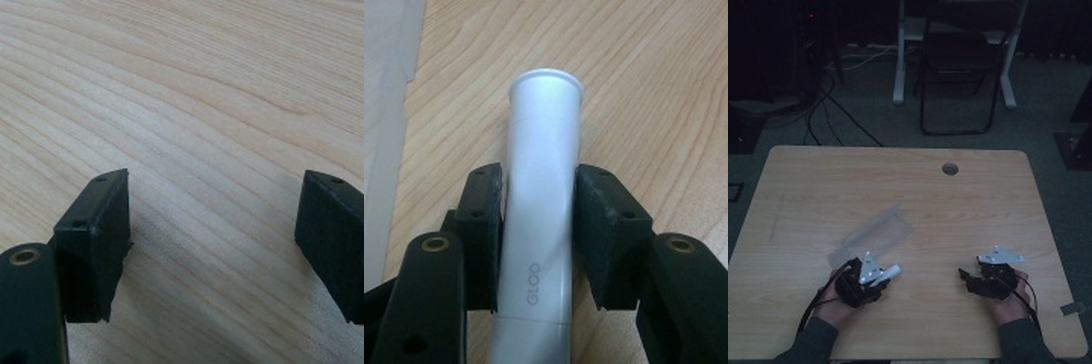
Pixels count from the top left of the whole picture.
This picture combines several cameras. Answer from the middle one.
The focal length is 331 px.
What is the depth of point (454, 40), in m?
0.158
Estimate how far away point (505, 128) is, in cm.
13.2
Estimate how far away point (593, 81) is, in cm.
13.9
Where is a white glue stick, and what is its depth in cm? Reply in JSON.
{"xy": [539, 188], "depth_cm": 8.9}
